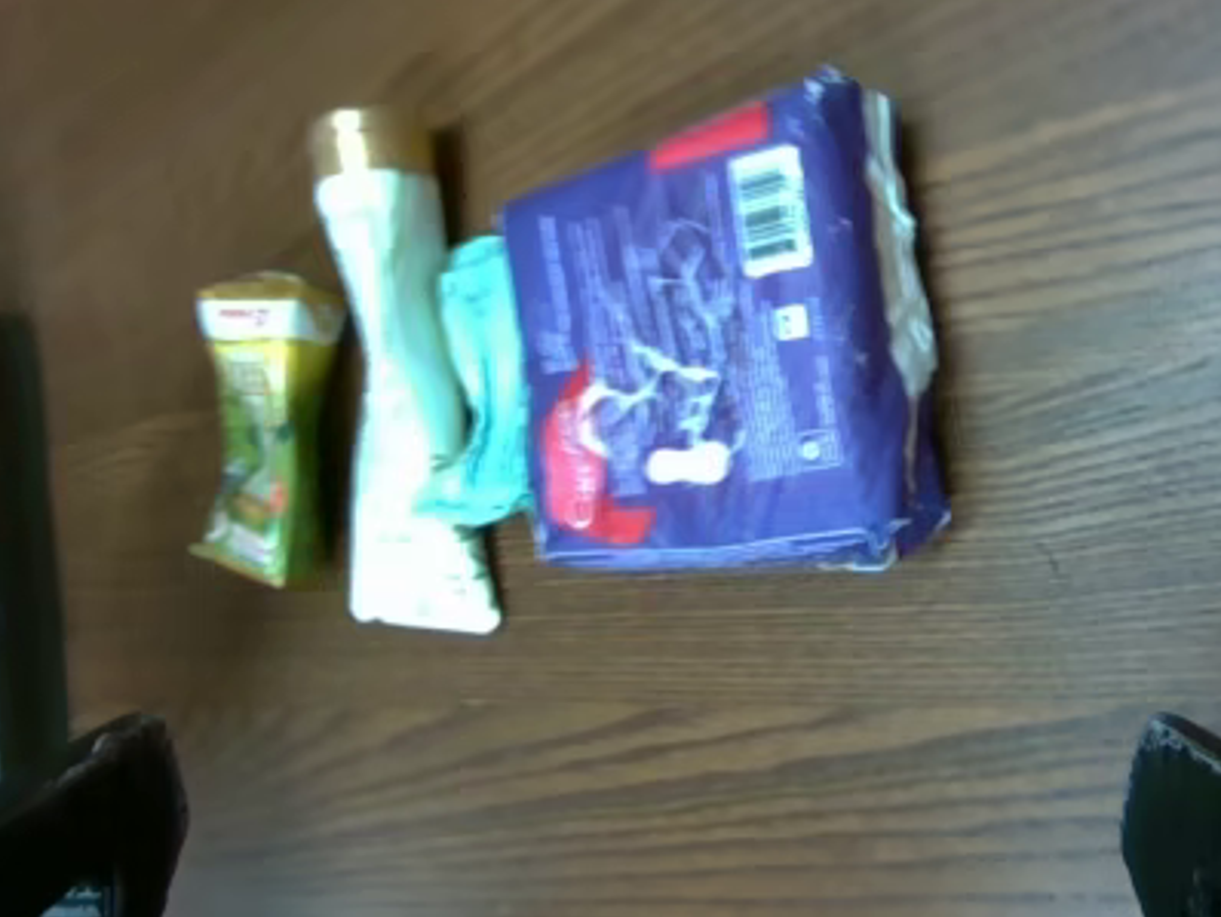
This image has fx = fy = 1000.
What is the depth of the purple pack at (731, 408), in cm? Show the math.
Physical span ≈ 12.2 cm
Edge pixels: (700, 128), (748, 561)
Span in the image = √((748 - 700)² + (561 - 128)²) = 436 px
Distance from the camera = focal length · physical span / span in the image = 1000 · 12.2 / 436 = 28.0 cm
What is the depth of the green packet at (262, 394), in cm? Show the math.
Physical span ≈ 13.1 cm
Edge pixels: (245, 571), (274, 275)
Span in the image = √((274 - 245)² + (571 - 275)²) = 297 px
Distance from the camera = focal length · physical span / span in the image = 1000 · 13.1 / 297 = 44.1 cm
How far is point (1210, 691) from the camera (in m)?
0.26
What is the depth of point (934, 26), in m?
0.30
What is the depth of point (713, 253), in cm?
27.7
